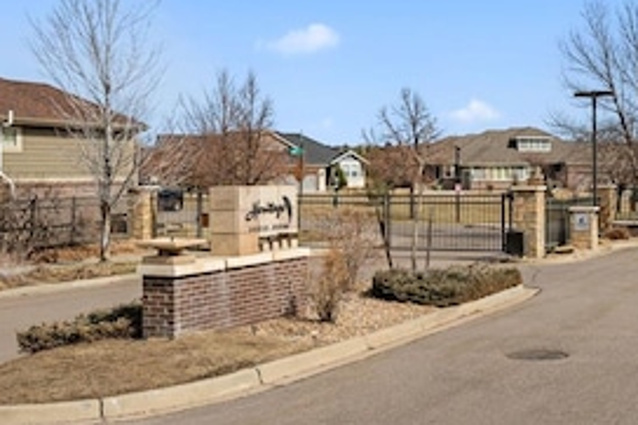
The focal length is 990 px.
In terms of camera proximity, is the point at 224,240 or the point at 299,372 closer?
the point at 299,372

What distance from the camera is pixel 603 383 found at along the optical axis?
929cm

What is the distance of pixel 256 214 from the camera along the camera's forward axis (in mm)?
12789

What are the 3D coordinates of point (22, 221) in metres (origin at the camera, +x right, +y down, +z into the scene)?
(-7.44, 0.20, 26.54)

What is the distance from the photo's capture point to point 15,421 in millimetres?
8956

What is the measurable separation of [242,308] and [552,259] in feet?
49.4

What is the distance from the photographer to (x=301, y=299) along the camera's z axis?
13.6 metres

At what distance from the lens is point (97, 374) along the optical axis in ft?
32.4

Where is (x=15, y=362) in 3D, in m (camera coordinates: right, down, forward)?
(-3.04, 1.51, 10.70)

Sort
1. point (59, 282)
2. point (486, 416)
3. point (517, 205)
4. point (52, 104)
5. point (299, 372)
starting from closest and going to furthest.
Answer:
point (486, 416)
point (299, 372)
point (59, 282)
point (517, 205)
point (52, 104)

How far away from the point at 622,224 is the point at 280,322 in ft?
81.4

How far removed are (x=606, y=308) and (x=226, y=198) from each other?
6.35 meters

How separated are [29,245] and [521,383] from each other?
19175mm

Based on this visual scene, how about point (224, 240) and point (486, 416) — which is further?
point (224, 240)

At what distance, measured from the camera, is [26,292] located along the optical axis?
19859 millimetres

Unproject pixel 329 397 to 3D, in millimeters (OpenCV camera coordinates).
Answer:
(115, 1688, 9252)

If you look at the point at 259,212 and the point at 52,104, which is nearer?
the point at 259,212

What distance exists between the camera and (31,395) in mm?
9364

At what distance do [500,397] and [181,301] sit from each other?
13.2ft

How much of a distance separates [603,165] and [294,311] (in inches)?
1448

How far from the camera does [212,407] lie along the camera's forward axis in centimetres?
917

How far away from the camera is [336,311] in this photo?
519 inches

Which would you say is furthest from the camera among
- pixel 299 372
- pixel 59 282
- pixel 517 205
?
pixel 517 205
